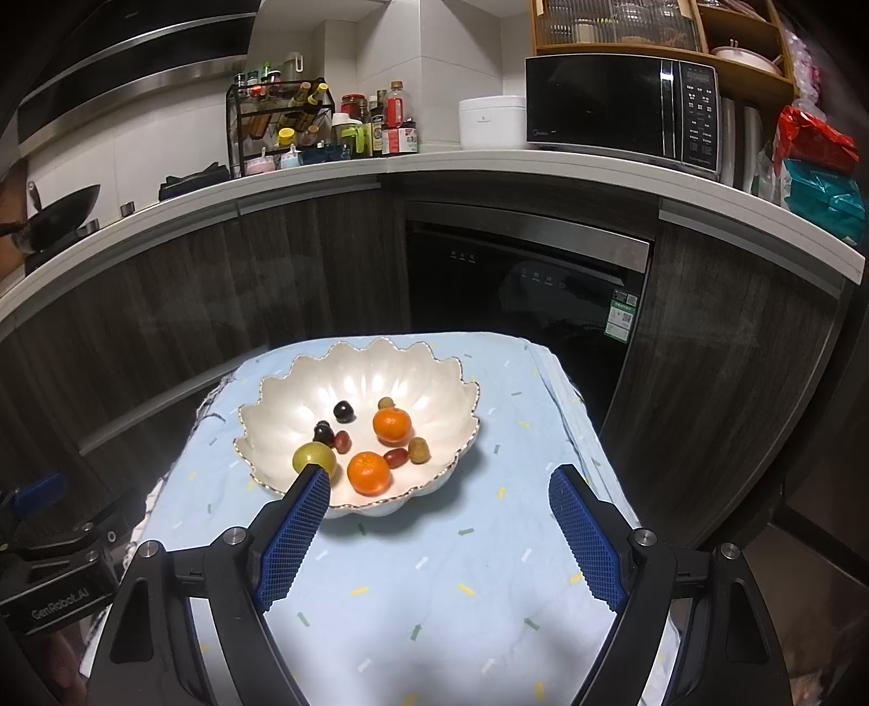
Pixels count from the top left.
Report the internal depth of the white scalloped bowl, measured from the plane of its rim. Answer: approx. 5.8 cm
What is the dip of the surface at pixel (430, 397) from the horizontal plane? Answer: approx. 45°
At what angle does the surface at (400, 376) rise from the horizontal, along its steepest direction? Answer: approx. 45°
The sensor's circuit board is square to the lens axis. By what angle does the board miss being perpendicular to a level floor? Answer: approx. 31°
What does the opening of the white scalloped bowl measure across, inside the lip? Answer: approx. 26.8 cm
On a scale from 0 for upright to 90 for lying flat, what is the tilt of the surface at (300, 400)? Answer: approx. 43°
